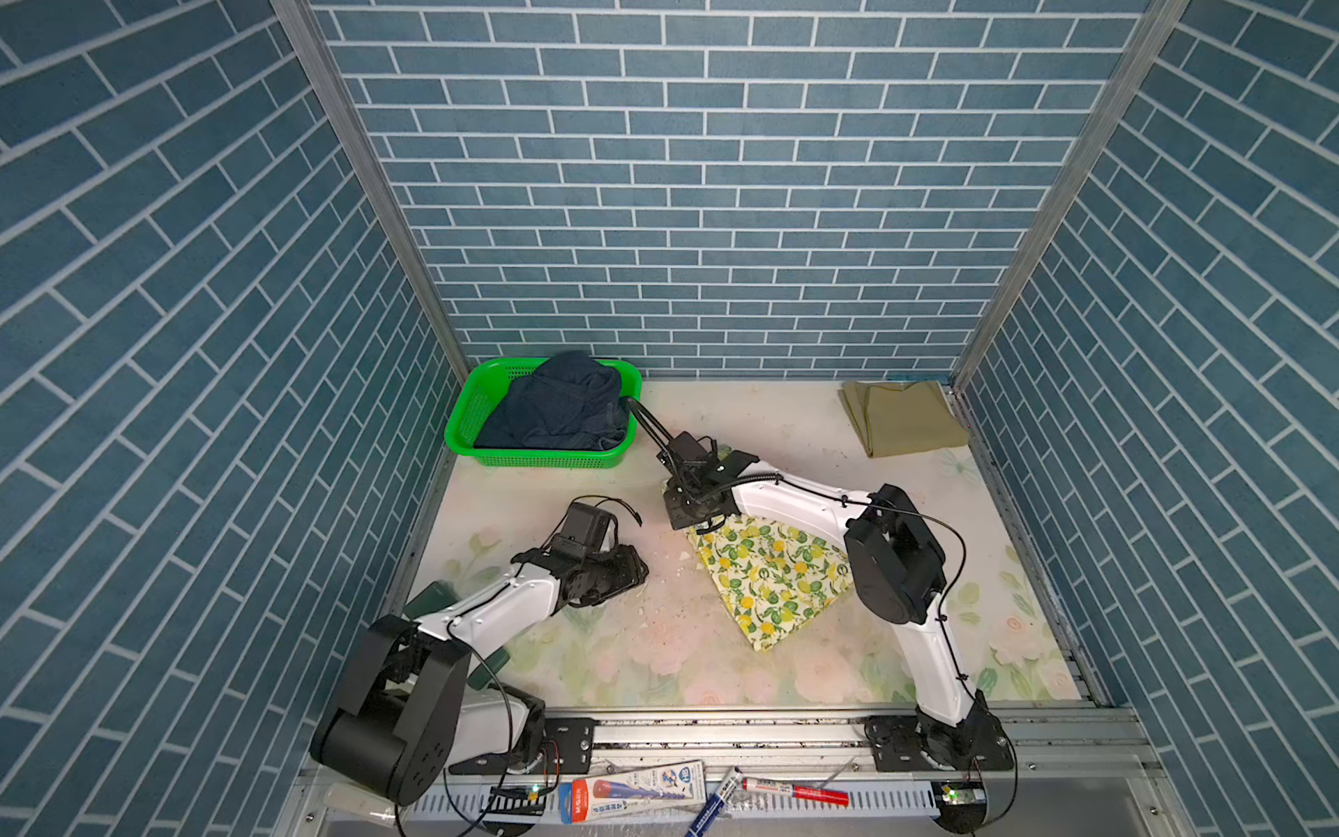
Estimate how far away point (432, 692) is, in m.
0.422
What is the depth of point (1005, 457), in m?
1.109
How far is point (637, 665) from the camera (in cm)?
83.2
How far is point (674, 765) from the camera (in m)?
0.728
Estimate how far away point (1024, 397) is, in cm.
104.5
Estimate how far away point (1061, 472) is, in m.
0.933
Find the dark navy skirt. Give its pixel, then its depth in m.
(573, 401), 1.109 m
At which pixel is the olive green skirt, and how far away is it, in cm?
(911, 416), 115.4 cm
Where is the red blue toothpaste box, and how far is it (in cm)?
(673, 785), 70.8 cm
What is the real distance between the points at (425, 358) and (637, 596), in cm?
68.2
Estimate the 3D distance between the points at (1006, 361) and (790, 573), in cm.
67.3
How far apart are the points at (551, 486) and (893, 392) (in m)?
0.799
